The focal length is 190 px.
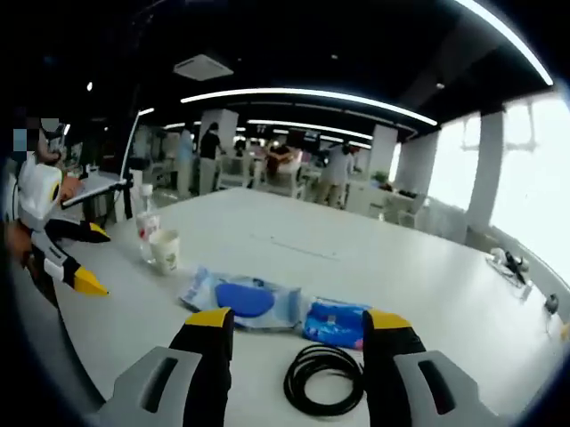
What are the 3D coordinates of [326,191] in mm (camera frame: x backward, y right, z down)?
(-2871, 497, -472)

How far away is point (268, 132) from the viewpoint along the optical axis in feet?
10.81

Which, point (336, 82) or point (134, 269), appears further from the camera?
point (336, 82)

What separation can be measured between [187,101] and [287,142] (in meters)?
3.70

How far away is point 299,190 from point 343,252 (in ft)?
7.46

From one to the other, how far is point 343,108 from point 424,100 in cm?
237.6

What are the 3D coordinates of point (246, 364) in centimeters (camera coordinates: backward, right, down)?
(-19.7, -6.5, 19.4)

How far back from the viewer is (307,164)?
10.375ft

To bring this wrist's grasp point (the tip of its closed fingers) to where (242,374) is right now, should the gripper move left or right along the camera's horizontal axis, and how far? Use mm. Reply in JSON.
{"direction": "left", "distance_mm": 79}

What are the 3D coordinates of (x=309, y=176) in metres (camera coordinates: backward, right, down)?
(-3.094, 0.255, -0.764)

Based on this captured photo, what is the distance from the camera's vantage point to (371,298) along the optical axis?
0.38m

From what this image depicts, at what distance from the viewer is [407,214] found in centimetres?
269.6

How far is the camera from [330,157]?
2.65 metres

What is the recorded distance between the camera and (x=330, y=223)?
81.6 centimetres

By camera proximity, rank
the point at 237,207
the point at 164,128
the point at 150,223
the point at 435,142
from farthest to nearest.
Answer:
the point at 164,128
the point at 435,142
the point at 237,207
the point at 150,223

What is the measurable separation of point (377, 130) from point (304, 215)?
5.55 m

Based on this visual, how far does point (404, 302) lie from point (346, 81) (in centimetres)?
406.8

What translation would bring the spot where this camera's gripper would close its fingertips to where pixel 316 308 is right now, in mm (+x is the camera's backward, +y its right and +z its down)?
(-163, 26, 89)

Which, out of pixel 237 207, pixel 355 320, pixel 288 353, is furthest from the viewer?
pixel 237 207

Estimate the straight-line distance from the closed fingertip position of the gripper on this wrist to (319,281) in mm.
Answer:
301

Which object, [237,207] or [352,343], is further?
[237,207]

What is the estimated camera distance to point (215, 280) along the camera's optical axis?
1.105 feet

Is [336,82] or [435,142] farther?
[435,142]

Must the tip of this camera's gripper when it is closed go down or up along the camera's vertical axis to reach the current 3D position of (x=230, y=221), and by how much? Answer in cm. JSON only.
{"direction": "up", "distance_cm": 5.9}

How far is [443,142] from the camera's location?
121.61 inches

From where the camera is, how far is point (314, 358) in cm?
21.9

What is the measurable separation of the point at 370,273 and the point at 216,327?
0.48 m
